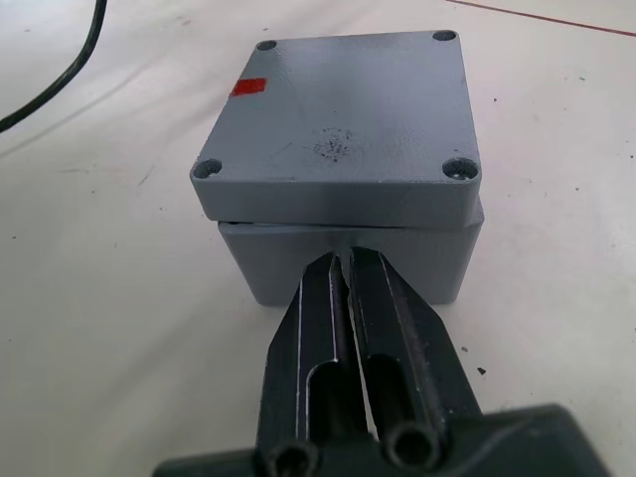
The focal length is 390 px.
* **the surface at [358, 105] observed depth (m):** 0.104
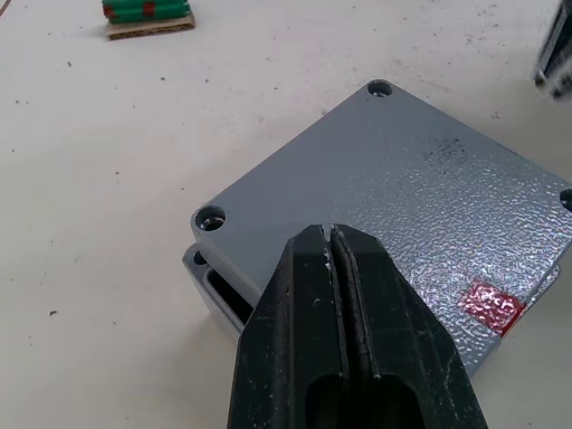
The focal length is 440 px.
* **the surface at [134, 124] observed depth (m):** 0.203
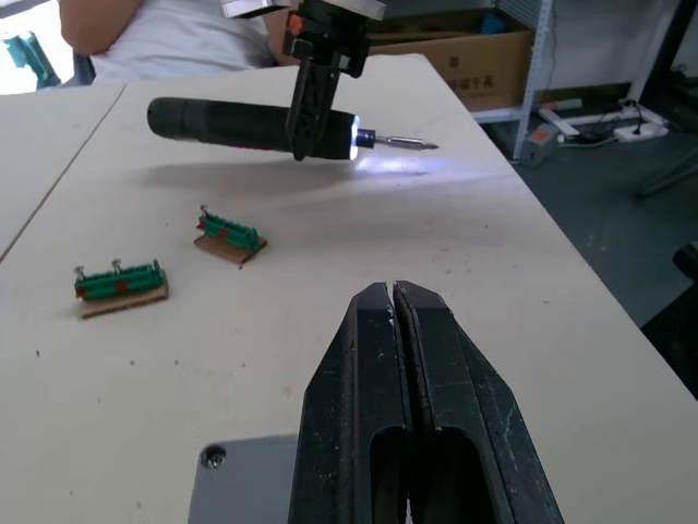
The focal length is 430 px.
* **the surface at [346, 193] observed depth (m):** 0.323
